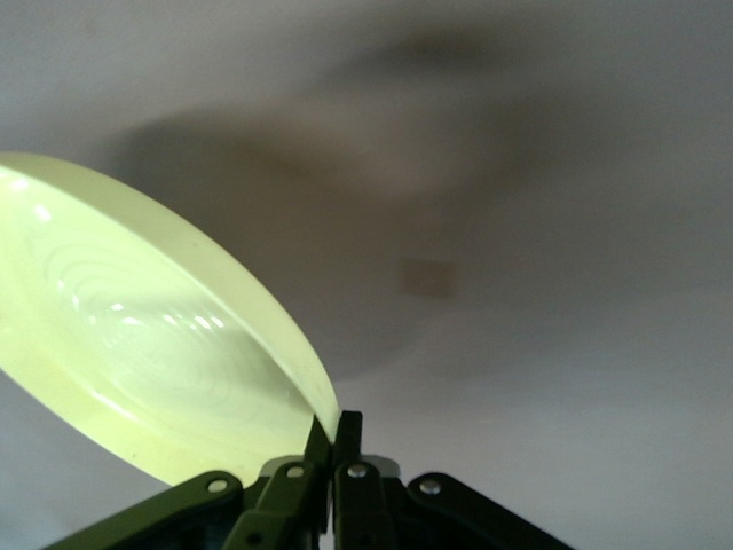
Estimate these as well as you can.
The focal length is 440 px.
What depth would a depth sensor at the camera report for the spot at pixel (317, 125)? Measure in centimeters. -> It's roughly 20.4 centimetres from the lens.
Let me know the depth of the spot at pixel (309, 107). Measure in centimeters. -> Maybe 20.0 centimetres.
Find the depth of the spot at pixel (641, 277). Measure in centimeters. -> About 20.7 centimetres from the camera.
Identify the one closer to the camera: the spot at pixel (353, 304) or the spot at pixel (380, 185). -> That would be the spot at pixel (380, 185).
